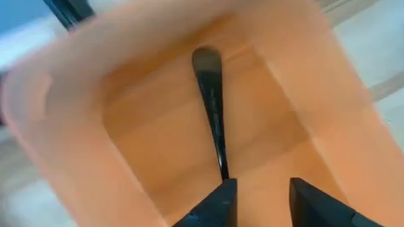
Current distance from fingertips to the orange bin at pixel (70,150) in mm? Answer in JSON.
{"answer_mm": 129}
